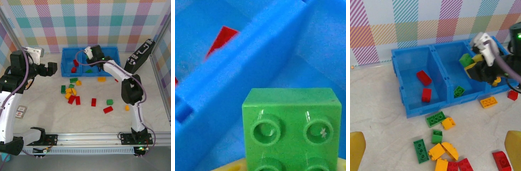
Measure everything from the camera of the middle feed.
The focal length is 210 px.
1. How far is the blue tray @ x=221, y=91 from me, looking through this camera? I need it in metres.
The depth is 0.142 metres.
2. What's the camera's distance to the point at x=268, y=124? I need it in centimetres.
Maybe 6.7 centimetres.
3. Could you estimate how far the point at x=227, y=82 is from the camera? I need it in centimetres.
I'd say 14.2 centimetres.
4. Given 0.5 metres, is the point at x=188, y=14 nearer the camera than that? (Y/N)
Y
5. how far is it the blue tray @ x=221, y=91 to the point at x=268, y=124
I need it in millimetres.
It's about 81 millimetres.
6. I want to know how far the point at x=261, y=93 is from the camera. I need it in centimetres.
Its depth is about 7.4 centimetres.
